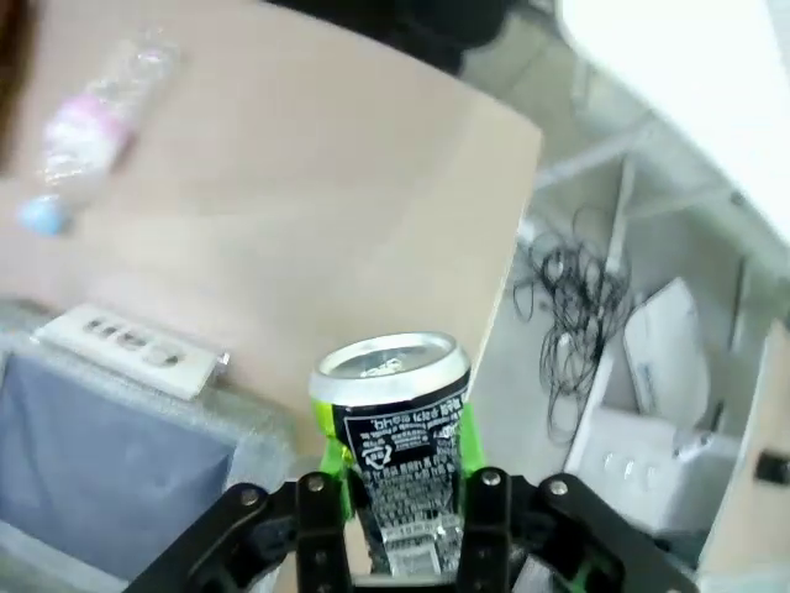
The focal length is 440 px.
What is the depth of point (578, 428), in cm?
140.4
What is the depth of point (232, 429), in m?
0.23
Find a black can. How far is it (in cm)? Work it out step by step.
Location: (398, 451)
Edge pixels: (323, 468), (477, 448)
Size in pixels = √((477 − 323)² + (468 − 448)²) = 155 px
True size ≈ 4.4 cm
Depth = focal length × true size / size in pixels = 440 × 4.4 / 155 = 12.5 cm
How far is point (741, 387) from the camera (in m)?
1.76
